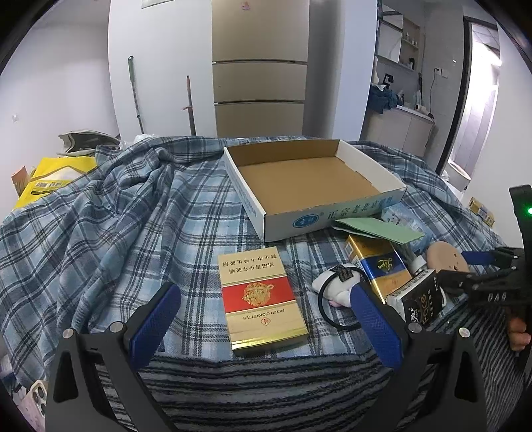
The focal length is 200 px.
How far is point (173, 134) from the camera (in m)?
1.47
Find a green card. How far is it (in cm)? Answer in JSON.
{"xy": [368, 227], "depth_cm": 19.5}
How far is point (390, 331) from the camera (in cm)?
6.3
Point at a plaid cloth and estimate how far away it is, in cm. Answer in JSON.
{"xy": [128, 234], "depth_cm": 19.3}
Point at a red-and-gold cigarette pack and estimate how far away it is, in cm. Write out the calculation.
Position in the image: (263, 312)
Edge pixels: (223, 304), (293, 292)
Apparent size = sqrt((293 - 223)**2 + (304 - 292)**2) = 71 px
True size ~ 5.4 cm
Distance from the camera = focal length * true size / apparent size = 200 * 5.4 / 71 = 15.2 cm
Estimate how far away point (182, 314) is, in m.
0.15
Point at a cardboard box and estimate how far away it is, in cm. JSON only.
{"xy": [292, 188], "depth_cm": 29.7}
